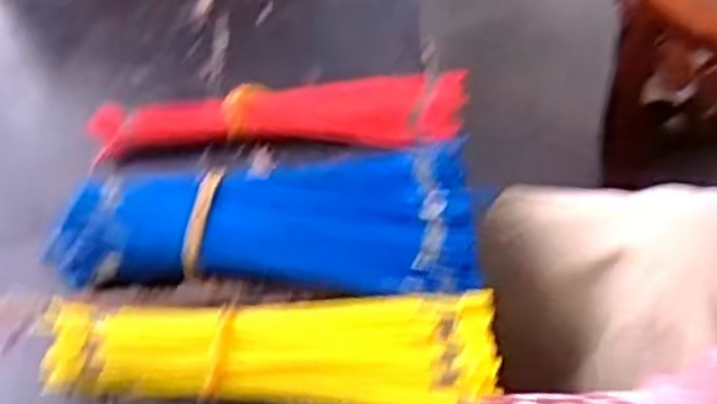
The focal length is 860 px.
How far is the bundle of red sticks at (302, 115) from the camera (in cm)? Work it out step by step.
Endpoints: (88, 131), (465, 107)
True span: about 25.1 cm
Span in the image = sqrt((465 - 88)^2 + (131 - 107)^2) = 378 px
Depth = focal length * true span / span in the image = 860 * 25.1 / 378 = 57.1 cm
